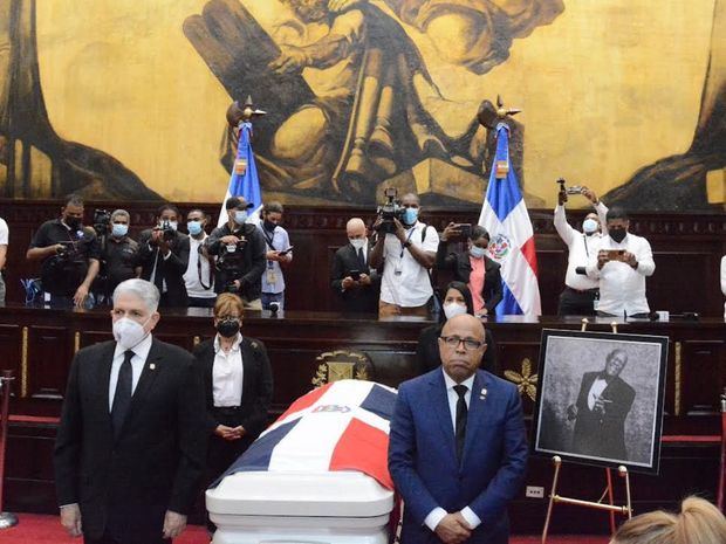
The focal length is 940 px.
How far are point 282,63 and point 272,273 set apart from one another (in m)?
3.04

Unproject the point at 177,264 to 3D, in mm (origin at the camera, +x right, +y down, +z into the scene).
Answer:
(-1753, -66, 8891)

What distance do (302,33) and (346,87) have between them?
843 millimetres

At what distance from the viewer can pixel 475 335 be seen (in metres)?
4.11

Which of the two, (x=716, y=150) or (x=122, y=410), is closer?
(x=122, y=410)

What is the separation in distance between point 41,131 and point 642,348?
8824 millimetres

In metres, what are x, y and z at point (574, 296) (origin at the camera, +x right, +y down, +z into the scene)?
(1.99, 0.23, 8.88)

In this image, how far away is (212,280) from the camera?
9.45 metres

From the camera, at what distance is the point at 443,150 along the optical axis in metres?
11.2

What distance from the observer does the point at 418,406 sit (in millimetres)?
4109

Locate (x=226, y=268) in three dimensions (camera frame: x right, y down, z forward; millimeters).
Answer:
(-1160, -30, 8008)

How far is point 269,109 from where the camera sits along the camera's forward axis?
37.2 ft

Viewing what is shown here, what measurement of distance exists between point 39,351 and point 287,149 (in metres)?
4.83

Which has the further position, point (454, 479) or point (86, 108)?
point (86, 108)

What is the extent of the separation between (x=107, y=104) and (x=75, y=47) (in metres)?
0.84

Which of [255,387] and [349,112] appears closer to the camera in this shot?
[255,387]

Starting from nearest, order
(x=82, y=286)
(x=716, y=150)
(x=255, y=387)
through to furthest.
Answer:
(x=255, y=387), (x=82, y=286), (x=716, y=150)

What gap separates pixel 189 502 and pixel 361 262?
16.1 ft

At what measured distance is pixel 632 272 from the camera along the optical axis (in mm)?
7984

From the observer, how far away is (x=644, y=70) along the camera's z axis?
11.1 meters

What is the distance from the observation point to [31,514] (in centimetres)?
681

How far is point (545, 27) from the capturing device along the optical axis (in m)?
11.1

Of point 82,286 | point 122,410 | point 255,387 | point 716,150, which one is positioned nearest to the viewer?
point 122,410
